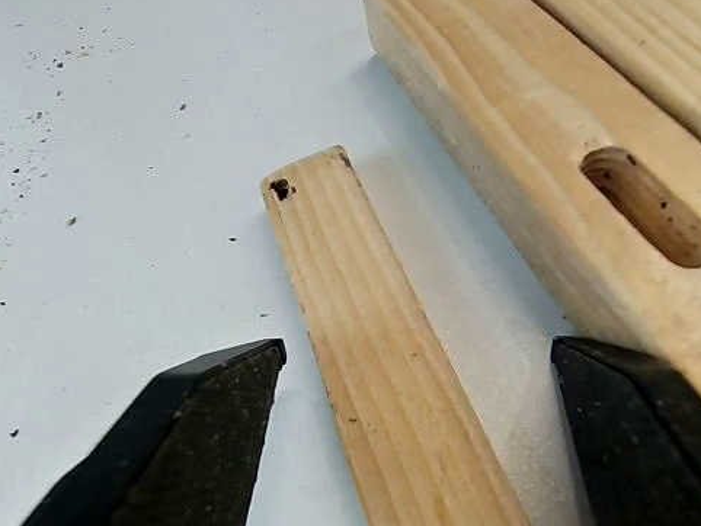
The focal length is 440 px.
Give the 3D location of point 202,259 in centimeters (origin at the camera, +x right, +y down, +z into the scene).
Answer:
(-4.4, 0.0, 14.0)

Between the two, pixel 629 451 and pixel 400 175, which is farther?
pixel 400 175

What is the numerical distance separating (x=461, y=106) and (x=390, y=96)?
0.051 metres

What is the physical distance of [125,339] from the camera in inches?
5.08

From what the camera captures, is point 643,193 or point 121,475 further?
point 643,193

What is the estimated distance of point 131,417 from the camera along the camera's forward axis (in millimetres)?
63

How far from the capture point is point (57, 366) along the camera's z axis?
12.9cm

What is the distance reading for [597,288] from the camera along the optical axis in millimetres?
82

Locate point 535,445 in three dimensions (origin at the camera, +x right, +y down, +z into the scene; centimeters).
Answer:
(3.9, 3.9, 8.6)

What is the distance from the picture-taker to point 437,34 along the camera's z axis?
5.21 inches

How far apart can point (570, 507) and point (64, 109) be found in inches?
9.24

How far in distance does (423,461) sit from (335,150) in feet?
0.296

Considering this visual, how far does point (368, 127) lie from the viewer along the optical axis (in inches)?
6.15

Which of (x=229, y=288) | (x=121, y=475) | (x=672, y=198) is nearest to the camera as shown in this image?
(x=121, y=475)

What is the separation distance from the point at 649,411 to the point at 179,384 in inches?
2.70

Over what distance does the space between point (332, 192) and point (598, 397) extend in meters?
0.084

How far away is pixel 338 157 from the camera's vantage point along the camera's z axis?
13.2 centimetres

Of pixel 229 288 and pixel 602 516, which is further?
pixel 229 288

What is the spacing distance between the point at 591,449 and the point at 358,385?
0.154 ft

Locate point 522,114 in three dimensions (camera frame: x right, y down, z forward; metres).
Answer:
(0.041, -0.035, 0.107)

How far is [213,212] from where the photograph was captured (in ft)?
0.493

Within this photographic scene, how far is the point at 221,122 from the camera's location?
0.580 feet

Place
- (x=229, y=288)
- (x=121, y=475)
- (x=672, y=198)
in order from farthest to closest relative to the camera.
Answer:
(x=229, y=288)
(x=672, y=198)
(x=121, y=475)
